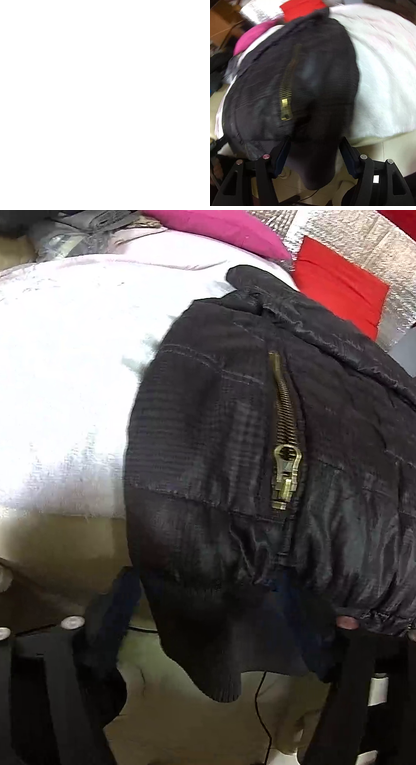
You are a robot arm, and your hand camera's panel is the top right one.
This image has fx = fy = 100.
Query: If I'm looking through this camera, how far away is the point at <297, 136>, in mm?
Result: I'd say 121mm.
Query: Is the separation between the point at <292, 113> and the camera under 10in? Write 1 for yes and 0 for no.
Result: 1
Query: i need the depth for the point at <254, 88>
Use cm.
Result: About 17.8cm.
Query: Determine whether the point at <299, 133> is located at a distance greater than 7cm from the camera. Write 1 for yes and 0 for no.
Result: 1
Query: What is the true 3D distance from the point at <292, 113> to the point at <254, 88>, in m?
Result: Roughly 0.117m in a straight line.
